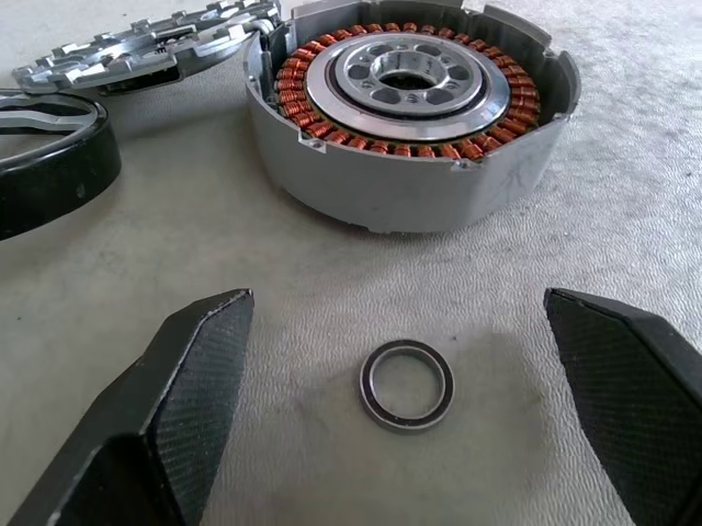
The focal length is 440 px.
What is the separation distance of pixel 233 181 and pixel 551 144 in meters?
0.090

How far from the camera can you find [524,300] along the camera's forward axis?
10.8 cm

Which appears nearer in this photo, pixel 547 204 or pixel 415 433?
pixel 415 433

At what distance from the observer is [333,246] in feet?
0.389

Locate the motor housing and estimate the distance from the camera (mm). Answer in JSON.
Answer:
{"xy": [412, 104], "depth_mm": 114}

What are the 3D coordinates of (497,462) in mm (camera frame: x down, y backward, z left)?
(40, -86, -30)

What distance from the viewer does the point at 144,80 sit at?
12.7 cm

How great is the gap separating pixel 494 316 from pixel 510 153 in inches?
1.53

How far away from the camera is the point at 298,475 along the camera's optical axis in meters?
0.084

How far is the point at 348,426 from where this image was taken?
0.294 feet

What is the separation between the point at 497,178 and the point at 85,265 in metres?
0.107

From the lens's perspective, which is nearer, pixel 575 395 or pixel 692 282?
pixel 575 395

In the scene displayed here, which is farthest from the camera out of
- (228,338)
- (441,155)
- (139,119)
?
(139,119)

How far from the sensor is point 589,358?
80 mm

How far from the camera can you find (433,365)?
0.314 feet

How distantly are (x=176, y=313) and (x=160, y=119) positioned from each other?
10.1 cm

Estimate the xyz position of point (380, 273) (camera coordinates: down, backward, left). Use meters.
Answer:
(0.003, -0.113, -0.009)

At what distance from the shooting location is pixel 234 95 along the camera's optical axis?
0.161 m

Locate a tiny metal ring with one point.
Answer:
(406, 384)
